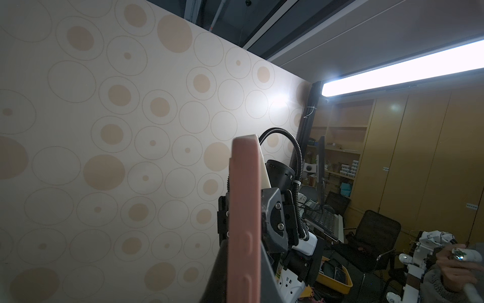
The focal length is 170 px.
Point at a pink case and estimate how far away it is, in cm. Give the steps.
Position in the image: (244, 168)
Endpoints: (229, 218), (261, 219)
Apparent span = √((261 - 229)² + (219 - 218)²) = 32 px
True span ≈ 1.2 cm
Distance from the camera = focal length · true span / apparent span = 170 · 1.2 / 32 = 6.4 cm
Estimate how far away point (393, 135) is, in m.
2.793
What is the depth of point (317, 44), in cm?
220.2
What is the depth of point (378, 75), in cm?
50.2
